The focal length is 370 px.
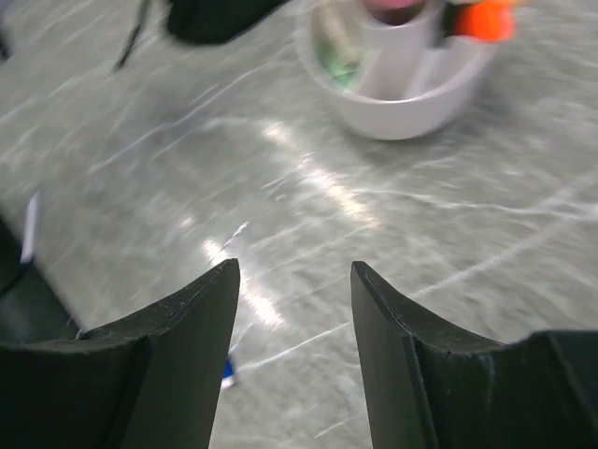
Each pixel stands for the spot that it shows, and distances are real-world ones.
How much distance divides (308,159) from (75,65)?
352 mm

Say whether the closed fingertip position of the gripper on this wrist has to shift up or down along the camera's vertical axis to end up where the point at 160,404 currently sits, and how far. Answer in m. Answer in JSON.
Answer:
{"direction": "down", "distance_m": 0.018}

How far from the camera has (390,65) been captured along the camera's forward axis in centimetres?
28.7

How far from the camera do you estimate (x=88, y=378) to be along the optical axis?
0.05m

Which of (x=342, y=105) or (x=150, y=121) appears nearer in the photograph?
(x=342, y=105)

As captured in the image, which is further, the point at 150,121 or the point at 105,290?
the point at 150,121

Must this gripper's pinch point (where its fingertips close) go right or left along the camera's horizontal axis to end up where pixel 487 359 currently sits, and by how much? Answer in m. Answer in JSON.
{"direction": "right", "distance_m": 0.026}

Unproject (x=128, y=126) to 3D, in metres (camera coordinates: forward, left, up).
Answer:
(0.438, 0.213, 0.115)

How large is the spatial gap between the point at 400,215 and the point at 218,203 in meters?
0.19

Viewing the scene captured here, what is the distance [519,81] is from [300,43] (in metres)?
0.23

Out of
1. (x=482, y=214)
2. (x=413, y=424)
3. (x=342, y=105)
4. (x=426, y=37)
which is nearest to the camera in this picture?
(x=413, y=424)

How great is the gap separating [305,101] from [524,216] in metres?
0.24

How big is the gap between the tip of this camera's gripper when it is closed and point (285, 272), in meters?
0.21

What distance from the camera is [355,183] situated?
360 millimetres

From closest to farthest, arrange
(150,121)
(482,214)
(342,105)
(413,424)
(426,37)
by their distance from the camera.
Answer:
1. (413,424)
2. (426,37)
3. (342,105)
4. (482,214)
5. (150,121)

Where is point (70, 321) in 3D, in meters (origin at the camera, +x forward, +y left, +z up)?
(0.406, 0.263, -0.110)

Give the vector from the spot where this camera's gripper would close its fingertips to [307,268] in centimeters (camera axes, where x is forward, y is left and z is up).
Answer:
(20.7, -0.7, -2.6)

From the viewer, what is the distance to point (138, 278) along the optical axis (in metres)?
0.40

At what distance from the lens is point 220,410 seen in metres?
0.35

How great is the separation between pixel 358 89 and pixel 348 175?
0.10 m

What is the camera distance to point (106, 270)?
40.9 cm

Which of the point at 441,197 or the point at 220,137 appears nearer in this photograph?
the point at 441,197

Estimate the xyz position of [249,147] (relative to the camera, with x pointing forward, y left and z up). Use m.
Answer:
(0.395, 0.060, 0.080)

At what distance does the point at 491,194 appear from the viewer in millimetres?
330

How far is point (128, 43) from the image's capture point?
46.2 centimetres

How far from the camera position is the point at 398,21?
0.26 m

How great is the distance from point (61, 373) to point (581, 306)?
1.191 feet
